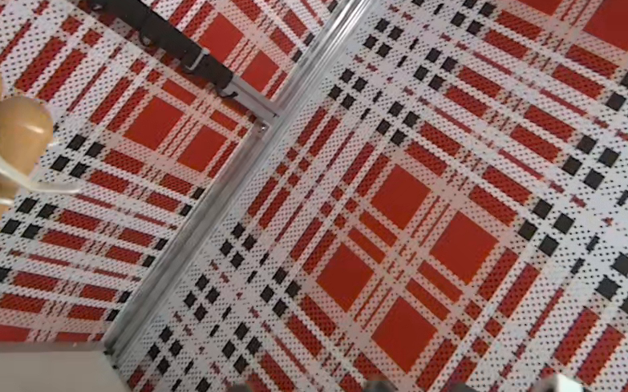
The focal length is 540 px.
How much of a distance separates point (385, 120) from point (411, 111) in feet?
0.14

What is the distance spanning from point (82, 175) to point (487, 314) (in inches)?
22.56

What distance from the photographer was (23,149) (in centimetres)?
18.5

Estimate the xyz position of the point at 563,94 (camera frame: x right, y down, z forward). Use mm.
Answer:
(352, -138, 759)

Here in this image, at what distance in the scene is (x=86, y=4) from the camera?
58.2 centimetres

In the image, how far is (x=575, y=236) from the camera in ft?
2.38

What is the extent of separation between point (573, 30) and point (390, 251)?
0.40 metres

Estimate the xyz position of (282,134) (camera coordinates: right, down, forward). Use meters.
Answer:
(-0.054, -0.105, 0.930)

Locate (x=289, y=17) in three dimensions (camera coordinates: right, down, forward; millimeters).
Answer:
(-39, -268, 827)

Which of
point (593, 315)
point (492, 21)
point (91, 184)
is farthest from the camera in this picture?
point (492, 21)

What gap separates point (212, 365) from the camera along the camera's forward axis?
0.91m

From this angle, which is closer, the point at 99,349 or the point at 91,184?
the point at 91,184

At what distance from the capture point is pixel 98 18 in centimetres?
60.6

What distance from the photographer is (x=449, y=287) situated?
0.78 meters

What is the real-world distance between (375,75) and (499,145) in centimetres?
22.7

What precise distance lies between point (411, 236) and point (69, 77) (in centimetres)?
50.7

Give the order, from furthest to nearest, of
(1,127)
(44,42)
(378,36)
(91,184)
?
(378,36)
(91,184)
(44,42)
(1,127)

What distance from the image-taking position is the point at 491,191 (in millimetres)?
779

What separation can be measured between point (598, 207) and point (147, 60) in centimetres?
61.5

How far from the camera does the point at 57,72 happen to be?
0.62 metres

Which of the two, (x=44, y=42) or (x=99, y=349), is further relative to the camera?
(x=99, y=349)

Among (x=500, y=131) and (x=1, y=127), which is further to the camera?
(x=500, y=131)

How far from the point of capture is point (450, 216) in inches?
31.33
